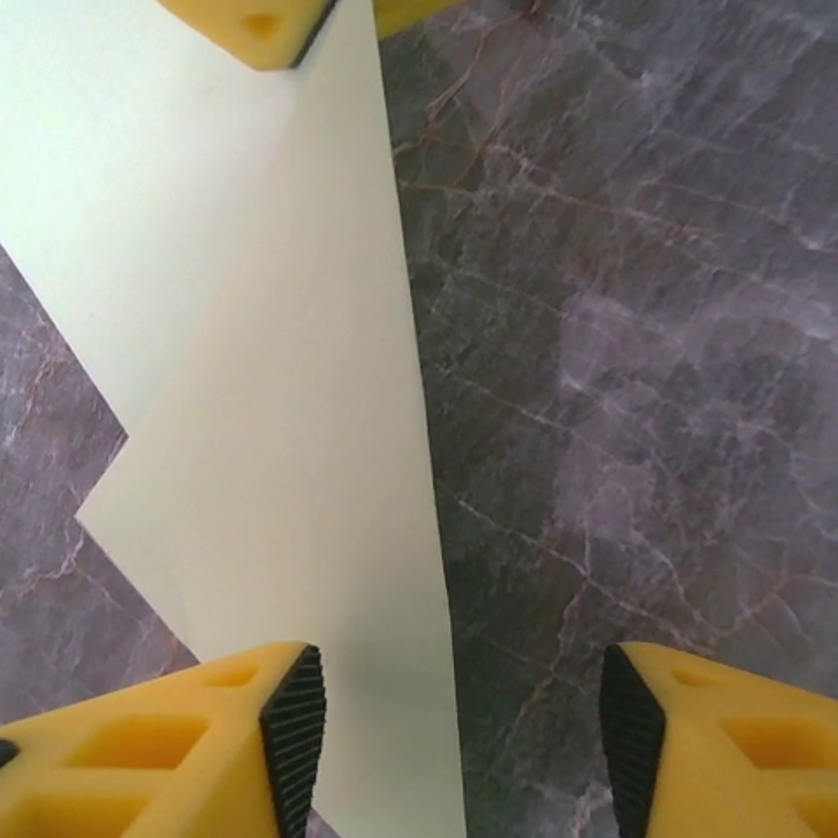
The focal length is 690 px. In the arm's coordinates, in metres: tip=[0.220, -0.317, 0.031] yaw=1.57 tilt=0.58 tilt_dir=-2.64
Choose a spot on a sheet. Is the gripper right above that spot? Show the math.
Sheet: pixel (254, 439)
Going straight down, the gripper lands at: (500, 636)
Error right in the picture ~ -0.046 m
Error up in the picture ~ 0.034 m
Picture right, in the arm's axes = (cos(yaw), sin(yaw)) = (cos(1.57), sin(1.57)) = (0.001, 1.000)
Picture up, in the arm's axes = (-sin(yaw), cos(yaw)) = (-1.000, 0.001)
Move = error right * picture right + error up * picture up = -0.046 * (0.001, 1.000) + 0.034 * (-1.000, 0.001) = (-0.034, -0.046) m
Target = tip + move = (0.220, -0.317) + (-0.034, -0.046) = (0.186, -0.363) m
Distance to move = sqrt((-0.034)**2 + (-0.046)**2) = 0.057 m
Lined up (within 0.02 m)? 0.057 >= 0.02, so no
